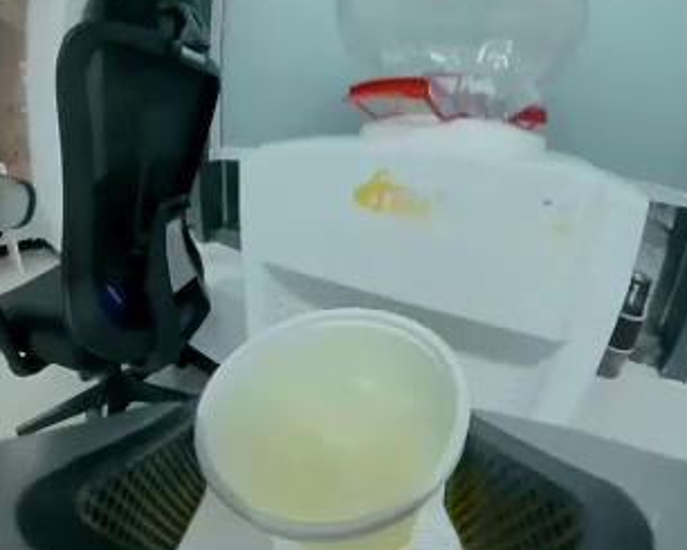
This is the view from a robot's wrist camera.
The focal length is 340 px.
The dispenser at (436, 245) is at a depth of 207 mm.
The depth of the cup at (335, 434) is 92 mm.
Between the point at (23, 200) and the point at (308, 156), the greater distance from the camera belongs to the point at (308, 156).
